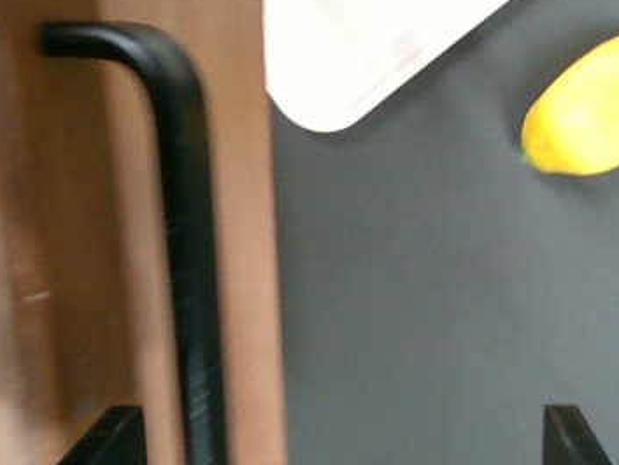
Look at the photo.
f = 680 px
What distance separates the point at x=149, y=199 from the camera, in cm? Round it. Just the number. 18
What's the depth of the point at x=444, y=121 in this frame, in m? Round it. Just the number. 0.38
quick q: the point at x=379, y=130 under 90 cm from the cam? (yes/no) Yes
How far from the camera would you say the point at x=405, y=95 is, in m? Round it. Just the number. 0.38
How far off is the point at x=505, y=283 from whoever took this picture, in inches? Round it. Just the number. 15
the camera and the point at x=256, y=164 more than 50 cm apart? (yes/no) No
